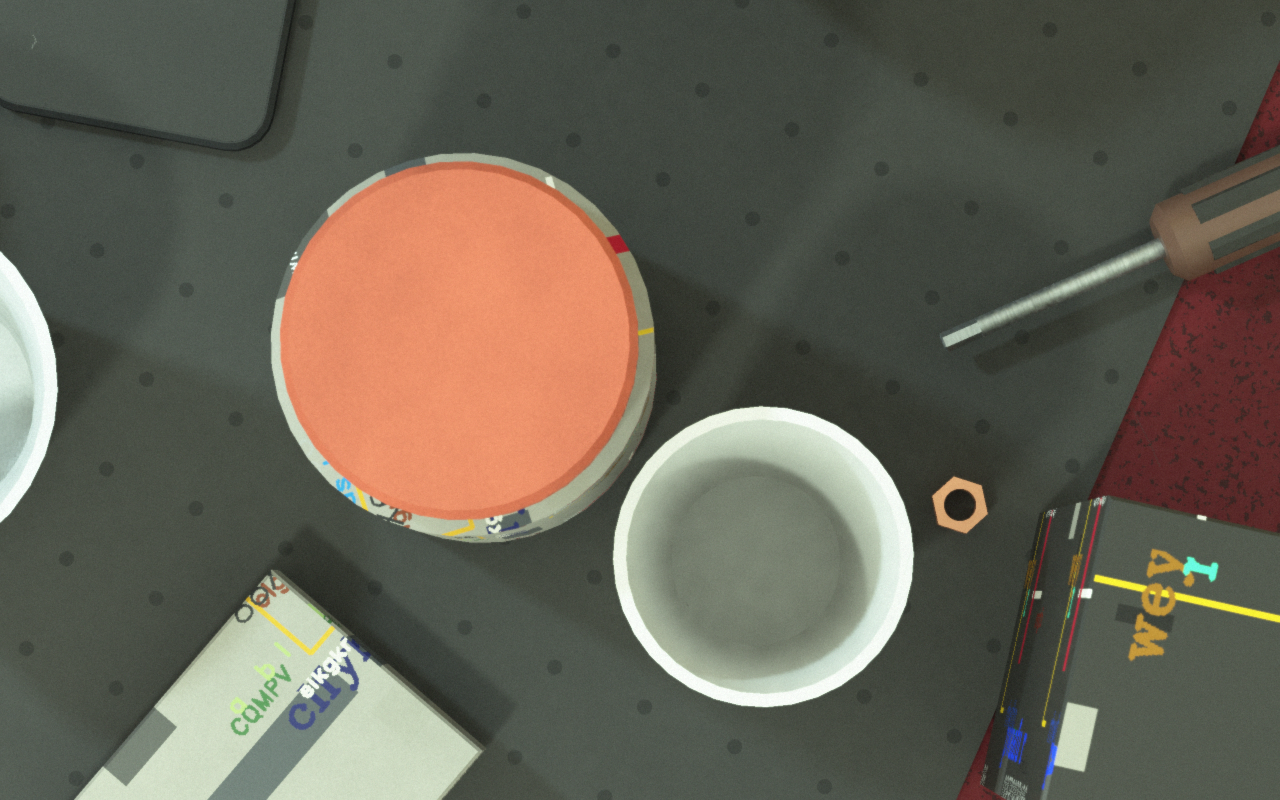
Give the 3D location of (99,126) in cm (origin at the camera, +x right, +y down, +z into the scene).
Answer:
(-13.9, -7.0, 123.7)

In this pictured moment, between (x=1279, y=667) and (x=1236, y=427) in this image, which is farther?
(x=1236, y=427)

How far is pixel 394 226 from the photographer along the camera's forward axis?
1.097 metres

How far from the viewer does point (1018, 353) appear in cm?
123.8

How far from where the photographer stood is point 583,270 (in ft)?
3.597

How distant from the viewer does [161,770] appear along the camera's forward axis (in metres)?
1.210

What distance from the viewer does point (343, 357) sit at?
1.096 m

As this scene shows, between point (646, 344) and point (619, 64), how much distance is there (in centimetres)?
14.8

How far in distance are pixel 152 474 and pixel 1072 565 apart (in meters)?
0.267

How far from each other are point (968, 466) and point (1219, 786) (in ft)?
0.712

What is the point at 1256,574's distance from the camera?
40.80 inches

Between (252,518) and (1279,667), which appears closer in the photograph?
(1279,667)

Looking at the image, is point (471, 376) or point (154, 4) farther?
point (154, 4)

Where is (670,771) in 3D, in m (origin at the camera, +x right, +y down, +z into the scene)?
(0.008, 0.095, 1.235)

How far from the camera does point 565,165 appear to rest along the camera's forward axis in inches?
48.88

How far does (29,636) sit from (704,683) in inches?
8.04

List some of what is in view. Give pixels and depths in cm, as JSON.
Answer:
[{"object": "jar", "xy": [465, 348], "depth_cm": 109.6}]

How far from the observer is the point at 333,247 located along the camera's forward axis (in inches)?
43.18
